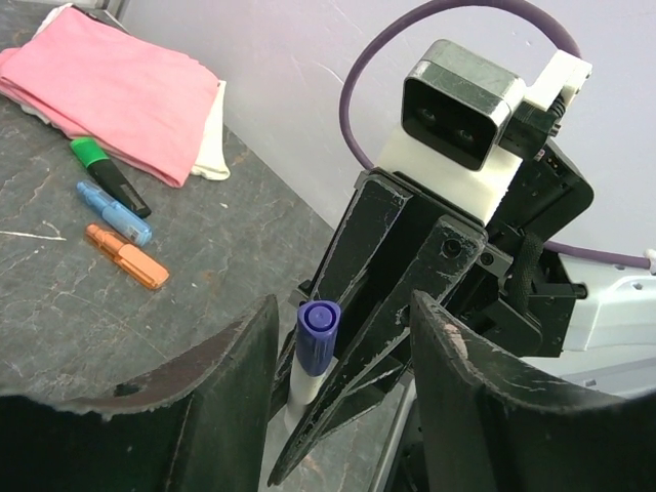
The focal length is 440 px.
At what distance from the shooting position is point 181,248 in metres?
0.484

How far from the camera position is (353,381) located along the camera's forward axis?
17.5cm

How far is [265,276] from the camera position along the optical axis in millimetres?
535

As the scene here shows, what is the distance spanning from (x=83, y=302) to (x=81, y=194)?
0.126 metres

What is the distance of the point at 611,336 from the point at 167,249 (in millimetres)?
407

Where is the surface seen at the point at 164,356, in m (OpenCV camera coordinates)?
(-0.142, 0.096, 0.393)

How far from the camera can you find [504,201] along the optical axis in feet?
0.825

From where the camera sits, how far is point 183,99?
594mm

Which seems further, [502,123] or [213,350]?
[502,123]

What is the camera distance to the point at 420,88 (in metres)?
0.168

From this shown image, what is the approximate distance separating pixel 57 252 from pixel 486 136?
0.376 m

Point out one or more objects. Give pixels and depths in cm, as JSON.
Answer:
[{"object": "blue marker", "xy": [113, 211], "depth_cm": 43.6}, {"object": "orange marker", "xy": [125, 255], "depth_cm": 41.9}, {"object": "black-and-green marker", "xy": [111, 175], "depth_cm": 46.8}]

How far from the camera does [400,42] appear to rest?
0.598 meters

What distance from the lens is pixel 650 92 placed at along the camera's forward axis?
50.8 cm

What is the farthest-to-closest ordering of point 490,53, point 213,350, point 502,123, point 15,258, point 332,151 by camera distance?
point 332,151 → point 490,53 → point 15,258 → point 502,123 → point 213,350

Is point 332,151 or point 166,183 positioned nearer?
point 166,183

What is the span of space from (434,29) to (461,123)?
47.7 centimetres

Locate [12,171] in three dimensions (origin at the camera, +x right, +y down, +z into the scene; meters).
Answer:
(-0.291, -0.069, 0.420)
